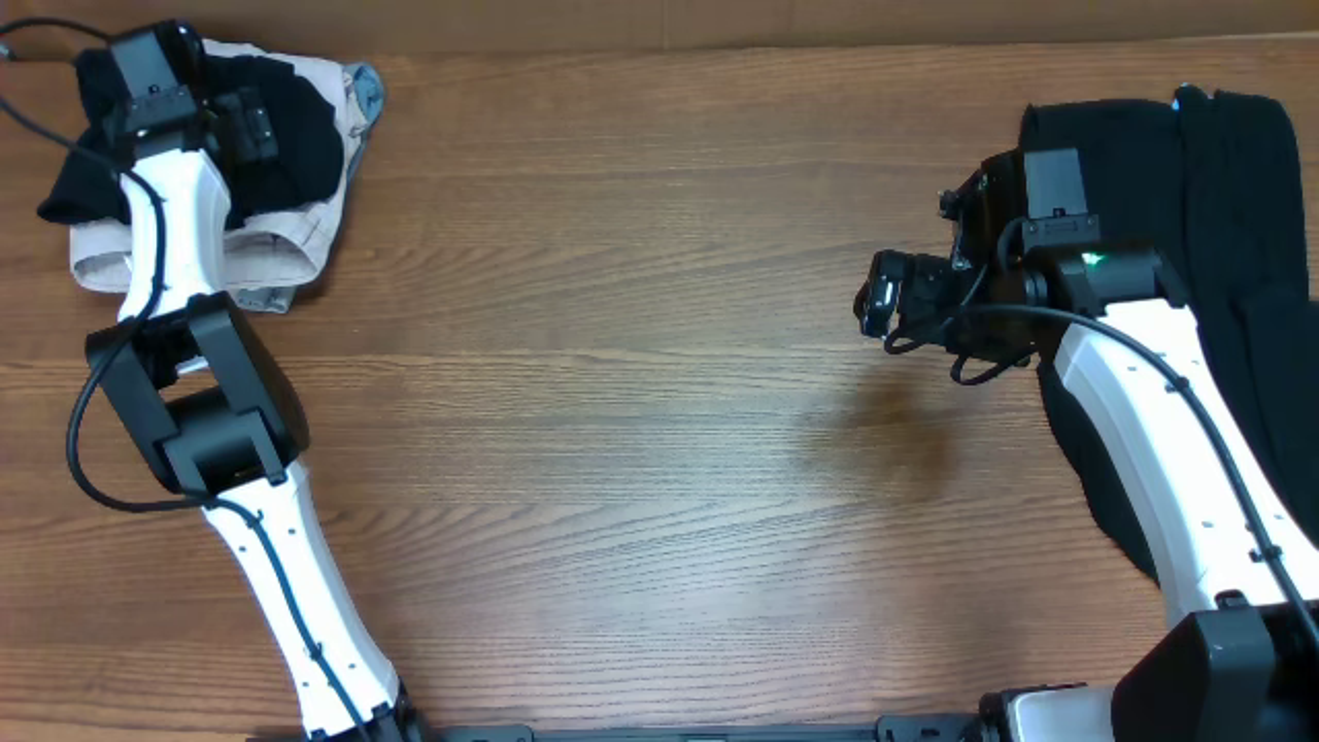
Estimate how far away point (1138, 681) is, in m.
0.462
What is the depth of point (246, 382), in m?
0.610
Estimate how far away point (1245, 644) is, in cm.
40.3
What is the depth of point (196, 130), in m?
0.726
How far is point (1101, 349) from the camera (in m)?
0.510
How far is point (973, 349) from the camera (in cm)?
71.9
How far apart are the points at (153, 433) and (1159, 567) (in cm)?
59.6
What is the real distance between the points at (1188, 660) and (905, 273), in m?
0.371
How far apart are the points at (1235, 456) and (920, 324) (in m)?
0.271
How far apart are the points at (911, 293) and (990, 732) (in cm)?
33.2
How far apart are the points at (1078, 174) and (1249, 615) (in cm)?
29.7
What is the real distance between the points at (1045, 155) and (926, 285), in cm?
14.2
